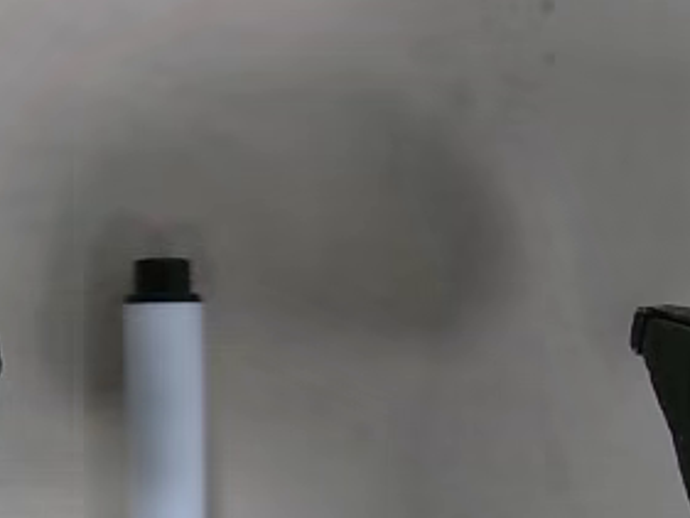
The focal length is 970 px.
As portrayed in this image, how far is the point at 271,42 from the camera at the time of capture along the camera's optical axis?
123 mm

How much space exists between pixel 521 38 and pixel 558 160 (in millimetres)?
16

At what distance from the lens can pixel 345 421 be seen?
0.396 feet

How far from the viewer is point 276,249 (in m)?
0.121

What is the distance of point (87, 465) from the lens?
0.117 metres

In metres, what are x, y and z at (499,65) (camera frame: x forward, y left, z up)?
(0.126, -0.019, 0.025)

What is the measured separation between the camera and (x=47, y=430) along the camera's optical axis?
117mm

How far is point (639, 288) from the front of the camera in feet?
0.410

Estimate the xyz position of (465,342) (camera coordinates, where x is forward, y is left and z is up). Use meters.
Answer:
(0.122, -0.015, -0.010)

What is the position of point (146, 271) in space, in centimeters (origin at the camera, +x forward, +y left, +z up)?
(11.8, 2.5, -0.2)

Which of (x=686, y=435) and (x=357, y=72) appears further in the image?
(x=357, y=72)

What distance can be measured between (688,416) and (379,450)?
1.49 inches

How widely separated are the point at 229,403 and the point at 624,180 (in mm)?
57

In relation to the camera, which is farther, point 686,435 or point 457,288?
point 457,288

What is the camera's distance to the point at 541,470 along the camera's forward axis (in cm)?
12.1

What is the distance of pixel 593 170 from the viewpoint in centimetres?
12.6

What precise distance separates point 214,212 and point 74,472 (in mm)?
37

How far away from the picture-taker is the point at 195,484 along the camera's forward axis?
11.5cm

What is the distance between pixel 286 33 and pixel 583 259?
4.7 centimetres

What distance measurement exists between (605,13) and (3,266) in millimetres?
83
